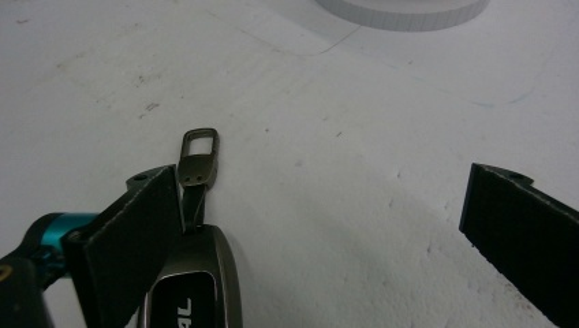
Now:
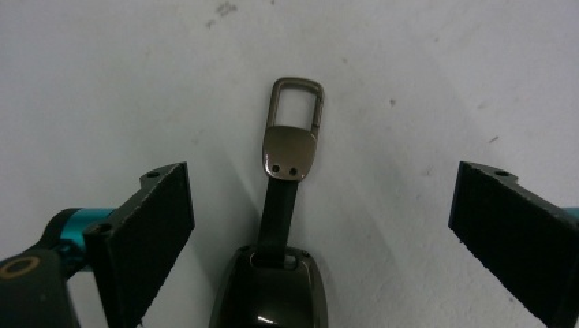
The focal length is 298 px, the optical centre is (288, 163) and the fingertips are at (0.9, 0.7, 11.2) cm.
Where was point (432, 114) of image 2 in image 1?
[295, 130]
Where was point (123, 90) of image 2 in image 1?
[79, 166]
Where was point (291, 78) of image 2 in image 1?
[195, 130]
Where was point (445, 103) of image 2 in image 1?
[302, 122]
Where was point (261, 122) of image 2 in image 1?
[177, 159]
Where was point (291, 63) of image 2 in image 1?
[196, 124]
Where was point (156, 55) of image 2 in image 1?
[104, 141]
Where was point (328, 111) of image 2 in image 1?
[224, 145]
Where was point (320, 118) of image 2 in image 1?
[217, 147]
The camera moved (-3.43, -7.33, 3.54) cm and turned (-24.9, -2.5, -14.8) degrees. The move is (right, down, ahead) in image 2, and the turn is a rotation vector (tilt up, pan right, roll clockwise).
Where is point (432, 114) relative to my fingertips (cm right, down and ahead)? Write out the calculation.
Match in image 1: (295, 130)
Lens distortion: small
Corrected for the turn = (295, 130) rotated by (24.9, 2.5, 14.8) degrees = (339, -11)
Parallax in y = -11 − 114 = -125 px
Pixels from centre = -11 − 163 = -174 px
Depth = (focal length × move down − pixels from centre × move ahead) / parallax = (298 × (-7.33) − (-174) × 3.54) / (-125) = (-2184.34 − (-615.96)) / (-125) = -1568.38 / (-125) = 12.5 cm
Right of the camera = (x − centre x) × depth / focal length = (432 − 288) × 12.5 / 298 = 6.0 cm
Down from the camera = (y − centre y) × depth / focal length = (114 − 163) × 12.5 / 298 = -2.1 cm
Offset = (right, down, depth) − fingertips = (6.0, -2.1, 12.5) − (0.9, 0.7, 11.2) = (5.1, -2.8, 1.3) cm
If I closed now, would that point be between the fingertips? no
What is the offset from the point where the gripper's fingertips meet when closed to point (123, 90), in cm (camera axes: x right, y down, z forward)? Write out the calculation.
Match in image 1: (79, 166)
Lens distortion: small
Corrected for the turn = (79, 166) rotated by (24.9, 2.5, 14.8) degrees = (95, -29)
Parallax in y = -29 − 90 = -119 px
Pixels from centre = -29 − 163 = -192 px
Depth = (focal length × move down − pixels from centre × move ahead) / parallax = (298 × (-7.33) − (-192) × 3.54) / (-119) = (-2184.34 − (-679.68)) / (-119) = -1504.66 / (-119) = 12.6 cm
Right of the camera = (x − centre x) × depth / focal length = (123 − 288) × 12.6 / 298 = -7.0 cm
Down from the camera = (y − centre y) × depth / focal length = (90 − 163) × 12.6 / 298 = -3.1 cm
Offset = (right, down, depth) − fingertips = (-7.0, -3.1, 12.6) − (0.9, 0.7, 11.2) = (-7.9, -3.8, 1.4) cm
If I closed now, would that point be between the fingertips? no
